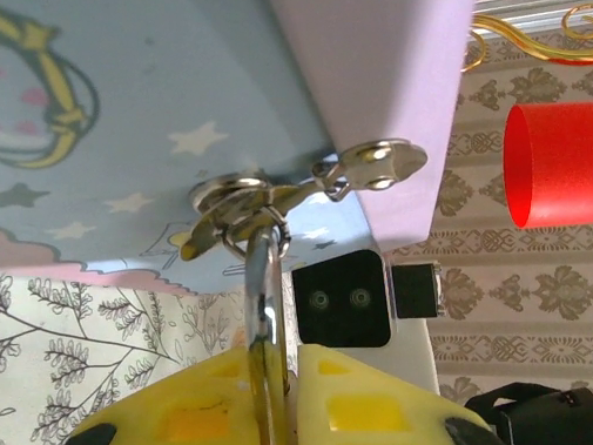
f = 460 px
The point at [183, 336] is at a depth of 206 millimeters.
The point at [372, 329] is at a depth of 193 millimeters.
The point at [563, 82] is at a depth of 651 millimeters.
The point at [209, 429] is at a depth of 71 millimeters.
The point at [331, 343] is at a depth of 199 millimeters.
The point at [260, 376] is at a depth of 71 millimeters.
